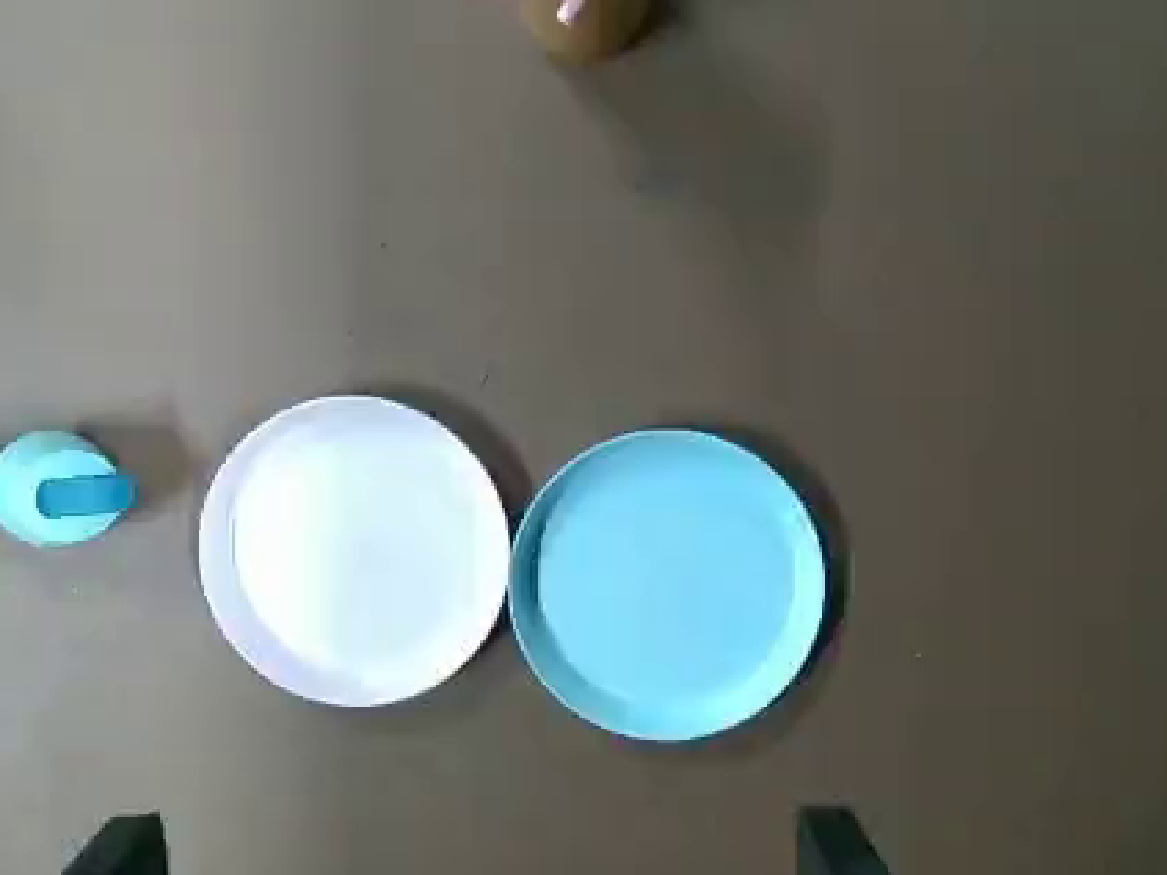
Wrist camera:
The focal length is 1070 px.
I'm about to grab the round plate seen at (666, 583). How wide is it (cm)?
18.9 cm

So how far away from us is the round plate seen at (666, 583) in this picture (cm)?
63.5 cm

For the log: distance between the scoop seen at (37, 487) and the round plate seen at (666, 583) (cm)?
35.7 cm

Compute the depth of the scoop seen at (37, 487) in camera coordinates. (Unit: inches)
22.8 in

